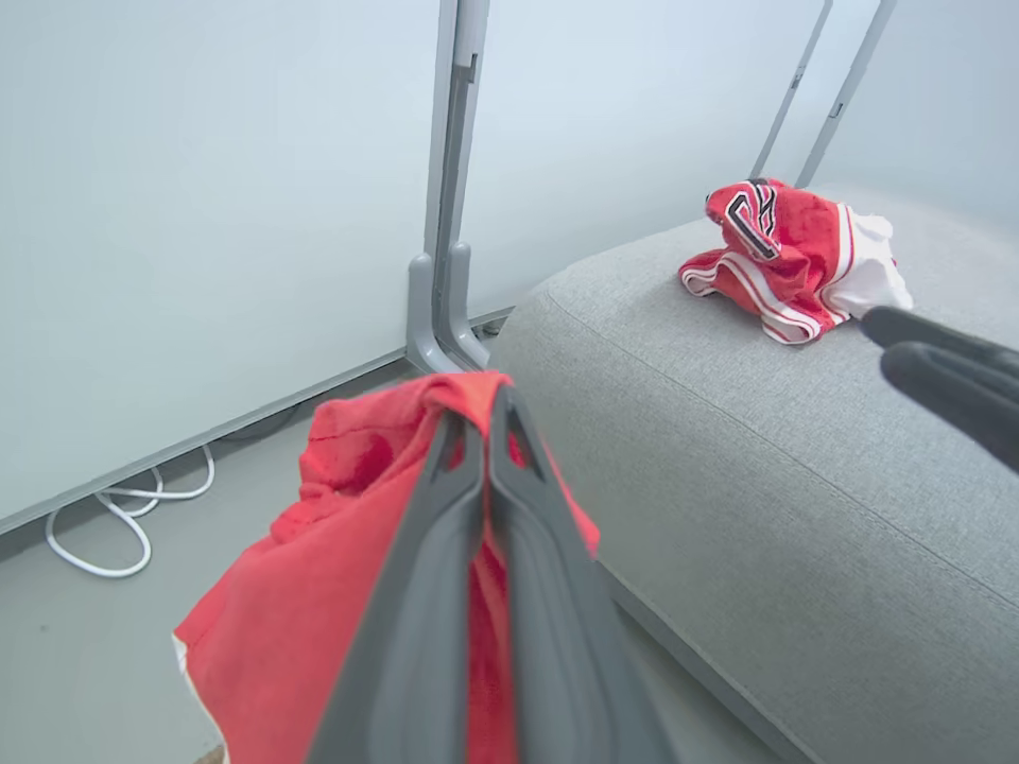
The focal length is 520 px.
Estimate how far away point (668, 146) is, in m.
1.086
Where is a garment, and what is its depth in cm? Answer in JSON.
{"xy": [802, 266], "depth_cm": 42.4}
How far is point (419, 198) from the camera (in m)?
0.707
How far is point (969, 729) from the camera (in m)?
0.320
